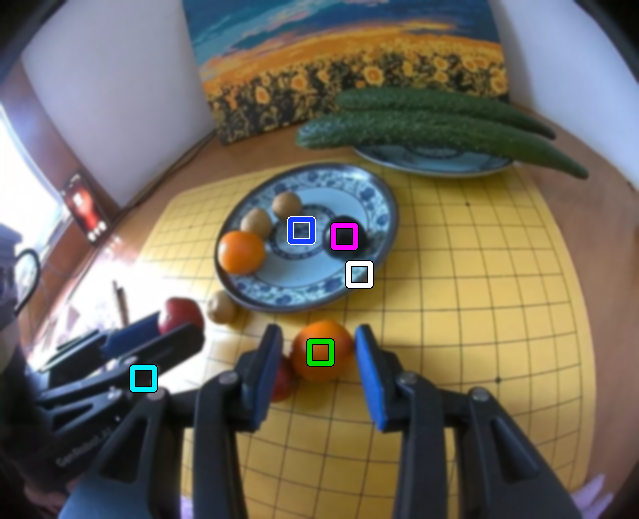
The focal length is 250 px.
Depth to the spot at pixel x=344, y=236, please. approximately 0.153 m
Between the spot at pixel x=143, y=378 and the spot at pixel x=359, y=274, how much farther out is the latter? approximately 0.065 m
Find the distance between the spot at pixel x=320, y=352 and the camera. approximately 0.111 m
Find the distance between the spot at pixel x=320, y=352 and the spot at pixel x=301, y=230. approximately 0.111 m
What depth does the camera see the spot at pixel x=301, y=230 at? approximately 0.196 m
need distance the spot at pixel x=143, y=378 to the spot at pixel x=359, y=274 approximately 0.136 m
